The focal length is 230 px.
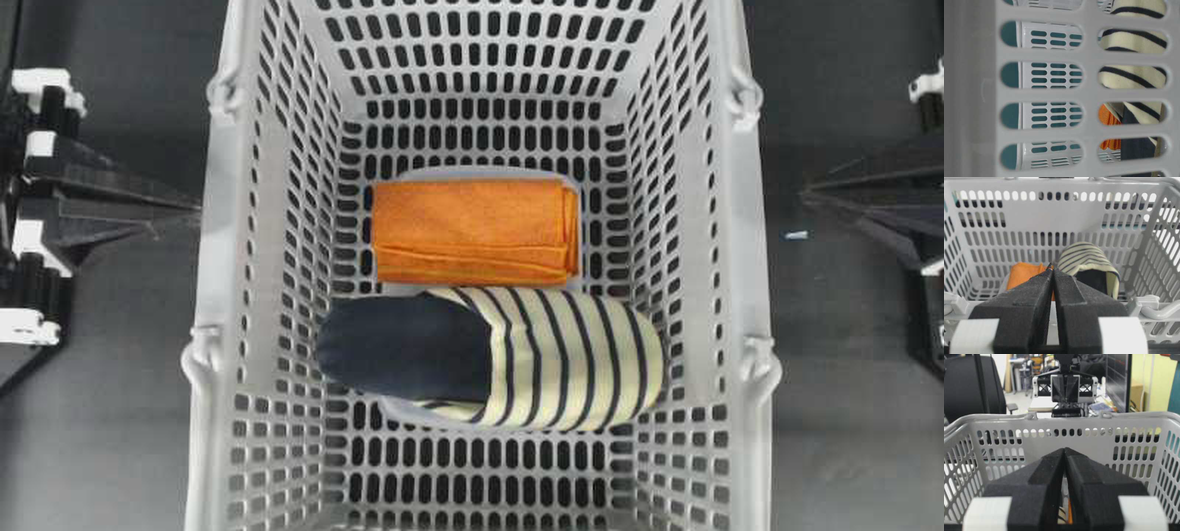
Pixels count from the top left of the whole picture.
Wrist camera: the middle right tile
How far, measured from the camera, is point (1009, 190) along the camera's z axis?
1.193 feet

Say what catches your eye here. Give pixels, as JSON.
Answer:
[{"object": "shopping basket", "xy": [1054, 306]}]
